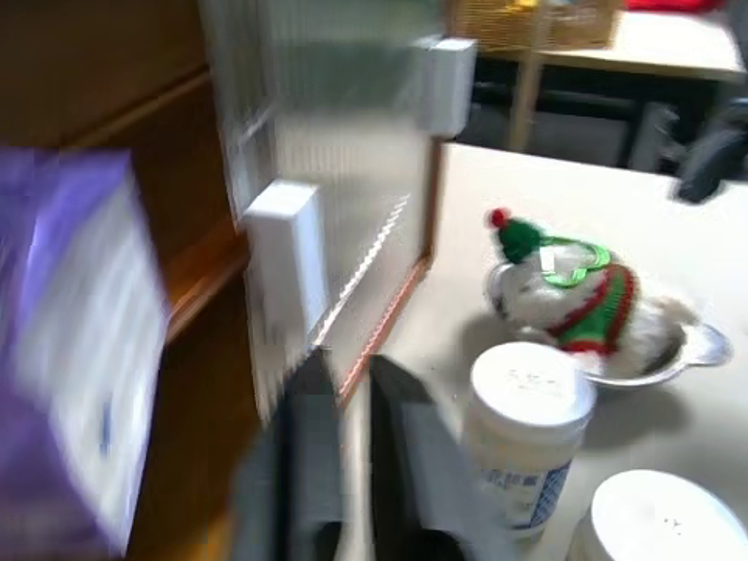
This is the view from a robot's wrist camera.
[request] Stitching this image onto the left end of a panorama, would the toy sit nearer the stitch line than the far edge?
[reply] Yes.
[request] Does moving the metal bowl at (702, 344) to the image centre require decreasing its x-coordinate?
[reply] Yes.
